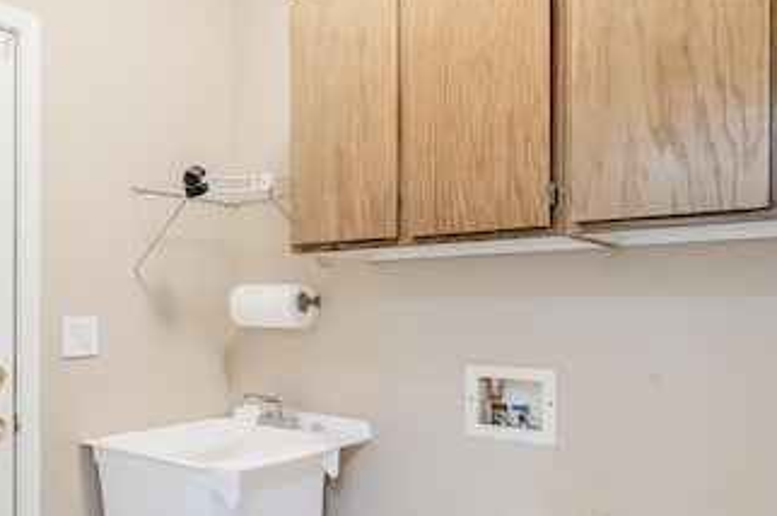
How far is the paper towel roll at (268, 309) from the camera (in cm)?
222.9
